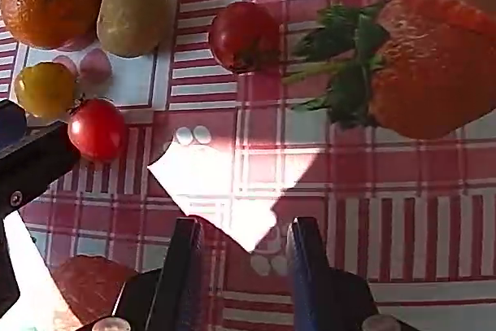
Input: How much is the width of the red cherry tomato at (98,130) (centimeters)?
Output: About 2.1 centimeters, judging by the image.
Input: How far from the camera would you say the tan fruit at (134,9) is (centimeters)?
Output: Around 16.0 centimeters.
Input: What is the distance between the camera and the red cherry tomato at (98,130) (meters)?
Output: 0.160 meters from the camera.
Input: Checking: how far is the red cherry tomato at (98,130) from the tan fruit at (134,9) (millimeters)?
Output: 42 millimeters or so.
